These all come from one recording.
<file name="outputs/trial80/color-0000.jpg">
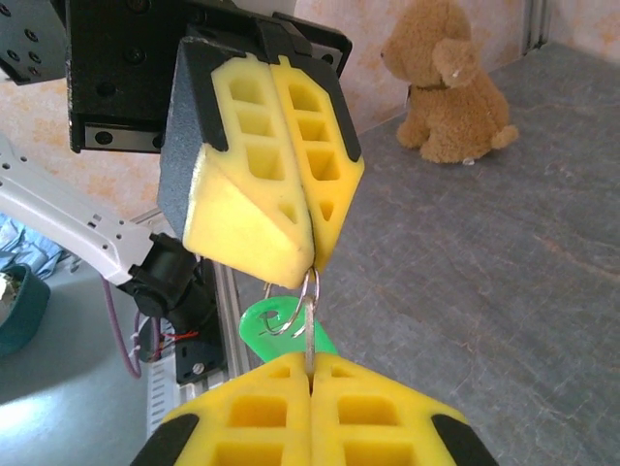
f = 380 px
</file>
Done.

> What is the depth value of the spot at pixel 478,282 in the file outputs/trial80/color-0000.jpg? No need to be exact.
~0.45 m.
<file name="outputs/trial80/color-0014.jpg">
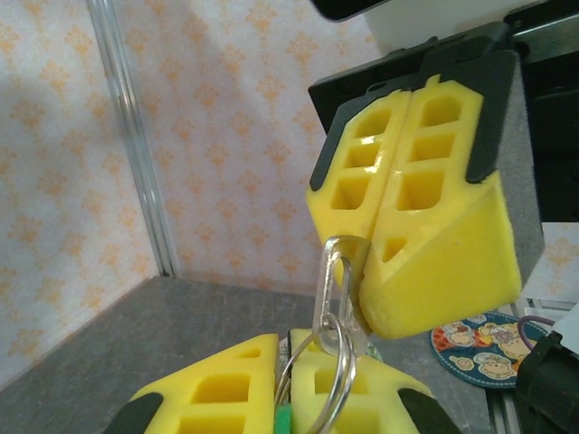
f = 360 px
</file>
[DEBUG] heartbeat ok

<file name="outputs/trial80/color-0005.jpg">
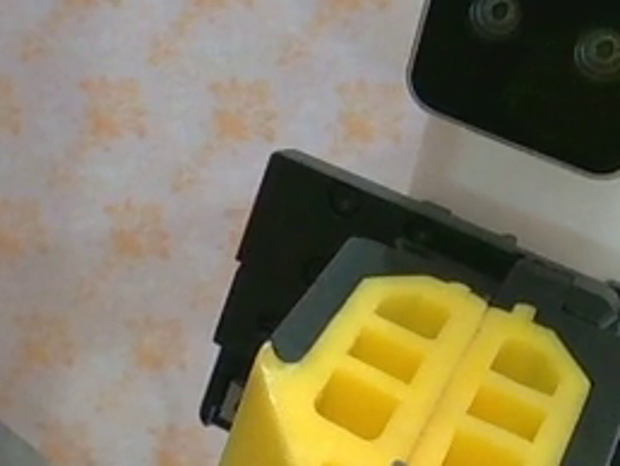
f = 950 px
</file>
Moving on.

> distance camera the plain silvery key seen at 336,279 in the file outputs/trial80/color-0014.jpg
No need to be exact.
~0.08 m.
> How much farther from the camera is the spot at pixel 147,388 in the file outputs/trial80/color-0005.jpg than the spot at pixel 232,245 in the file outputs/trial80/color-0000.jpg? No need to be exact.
0.66 m.
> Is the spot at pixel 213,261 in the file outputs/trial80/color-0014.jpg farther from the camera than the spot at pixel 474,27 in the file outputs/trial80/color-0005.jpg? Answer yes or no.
Yes.
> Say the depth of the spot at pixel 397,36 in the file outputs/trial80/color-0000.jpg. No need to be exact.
~0.52 m.
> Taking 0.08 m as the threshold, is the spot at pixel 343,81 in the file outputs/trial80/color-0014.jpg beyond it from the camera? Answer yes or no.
Yes.
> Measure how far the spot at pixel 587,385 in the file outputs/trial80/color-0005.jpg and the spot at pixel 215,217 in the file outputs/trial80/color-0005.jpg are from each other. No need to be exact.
~0.59 m.
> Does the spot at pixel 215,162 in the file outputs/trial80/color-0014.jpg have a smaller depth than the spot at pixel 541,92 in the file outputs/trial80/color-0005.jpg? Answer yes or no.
No.
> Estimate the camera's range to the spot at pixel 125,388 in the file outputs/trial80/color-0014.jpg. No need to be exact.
~0.54 m.
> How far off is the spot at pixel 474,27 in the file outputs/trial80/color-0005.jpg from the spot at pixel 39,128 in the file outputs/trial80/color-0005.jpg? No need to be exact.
~0.60 m.
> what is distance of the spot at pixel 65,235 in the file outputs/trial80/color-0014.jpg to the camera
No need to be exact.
~0.68 m.
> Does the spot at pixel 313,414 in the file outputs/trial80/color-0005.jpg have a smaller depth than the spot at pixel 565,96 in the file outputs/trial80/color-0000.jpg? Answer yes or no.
Yes.
